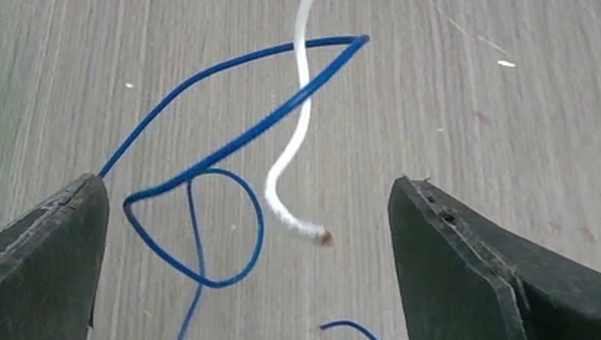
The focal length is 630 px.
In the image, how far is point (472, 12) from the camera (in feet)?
1.117

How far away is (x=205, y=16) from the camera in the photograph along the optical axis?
0.332 m

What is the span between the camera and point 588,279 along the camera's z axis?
9.0cm

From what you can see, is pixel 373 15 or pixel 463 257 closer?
pixel 463 257

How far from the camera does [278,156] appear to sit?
0.307m

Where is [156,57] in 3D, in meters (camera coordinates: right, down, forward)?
(-0.076, -0.059, 0.322)

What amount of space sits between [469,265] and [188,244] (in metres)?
0.205

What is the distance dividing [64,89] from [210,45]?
0.078m

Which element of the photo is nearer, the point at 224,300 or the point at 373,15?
the point at 224,300

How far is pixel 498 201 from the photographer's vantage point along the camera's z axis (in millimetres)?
304

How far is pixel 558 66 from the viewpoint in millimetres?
331

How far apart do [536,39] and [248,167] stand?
6.64 inches

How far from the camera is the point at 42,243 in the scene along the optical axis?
0.103 metres

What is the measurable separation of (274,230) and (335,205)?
0.031 meters

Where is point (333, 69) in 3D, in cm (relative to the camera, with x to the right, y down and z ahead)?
(1.7, -5.2, 31.8)

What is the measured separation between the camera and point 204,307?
0.280 meters

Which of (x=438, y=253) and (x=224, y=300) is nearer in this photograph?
(x=438, y=253)

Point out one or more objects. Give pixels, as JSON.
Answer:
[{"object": "white cable", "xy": [288, 150]}, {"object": "blue cable", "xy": [198, 295]}]
